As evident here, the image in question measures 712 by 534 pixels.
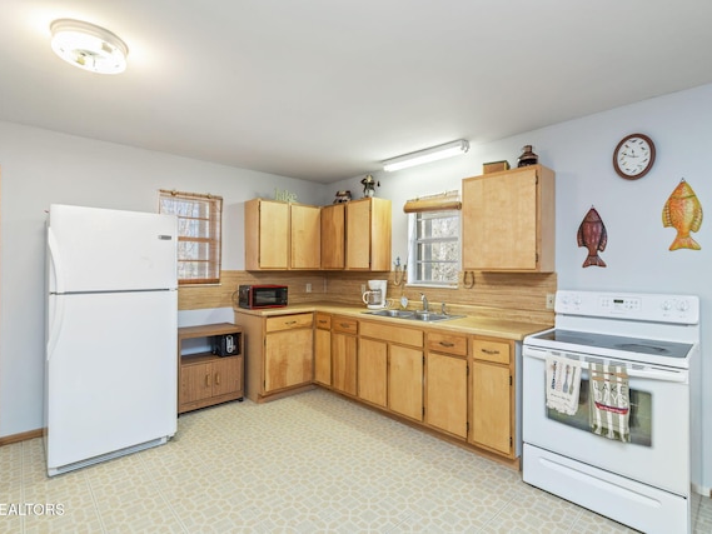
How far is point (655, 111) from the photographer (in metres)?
2.57

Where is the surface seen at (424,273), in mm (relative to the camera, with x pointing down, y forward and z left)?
(68, 4213, -755)

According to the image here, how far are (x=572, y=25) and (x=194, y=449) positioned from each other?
11.8 feet

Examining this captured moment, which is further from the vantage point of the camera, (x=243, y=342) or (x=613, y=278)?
(x=243, y=342)

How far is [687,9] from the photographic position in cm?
170

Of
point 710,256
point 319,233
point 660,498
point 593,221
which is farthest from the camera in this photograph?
point 319,233

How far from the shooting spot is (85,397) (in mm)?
2634

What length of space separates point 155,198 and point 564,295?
3.77m

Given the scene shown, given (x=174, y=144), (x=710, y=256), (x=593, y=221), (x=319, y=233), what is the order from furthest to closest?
(x=319, y=233), (x=174, y=144), (x=593, y=221), (x=710, y=256)

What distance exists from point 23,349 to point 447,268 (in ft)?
12.5

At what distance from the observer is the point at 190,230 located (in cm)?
405

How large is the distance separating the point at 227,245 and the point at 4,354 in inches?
81.9

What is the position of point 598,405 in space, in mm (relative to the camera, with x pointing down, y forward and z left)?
(772, 2140, -1348)

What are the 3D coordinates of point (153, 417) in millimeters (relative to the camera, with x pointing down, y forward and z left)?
(1160, 2932, 1569)

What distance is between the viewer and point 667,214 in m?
2.52

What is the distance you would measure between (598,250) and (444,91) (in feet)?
5.26

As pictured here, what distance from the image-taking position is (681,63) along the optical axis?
7.02 ft

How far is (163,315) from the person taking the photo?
2.99m

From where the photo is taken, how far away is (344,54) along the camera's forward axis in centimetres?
206

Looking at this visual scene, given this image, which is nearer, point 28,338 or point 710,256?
point 710,256

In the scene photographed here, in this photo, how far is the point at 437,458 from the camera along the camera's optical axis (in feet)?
9.32

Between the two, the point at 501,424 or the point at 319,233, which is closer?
the point at 501,424

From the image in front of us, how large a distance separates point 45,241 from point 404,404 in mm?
3332
